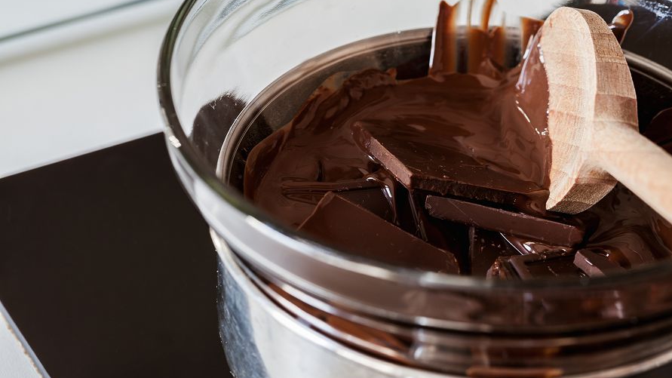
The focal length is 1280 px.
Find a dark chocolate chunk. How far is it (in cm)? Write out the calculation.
Pixel: (437, 164)
Opposite edges: (354, 133), (544, 192)
Apparent span = √((544 − 354)² + (192 − 133)²) = 199 px
Real span ≈ 6.0 cm
Distance = focal length × real span ÷ apparent span = 1280 × 6.0 ÷ 199 = 38.6 cm
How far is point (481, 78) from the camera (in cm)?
43.1
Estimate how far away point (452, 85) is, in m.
0.428
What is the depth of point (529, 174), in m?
0.396
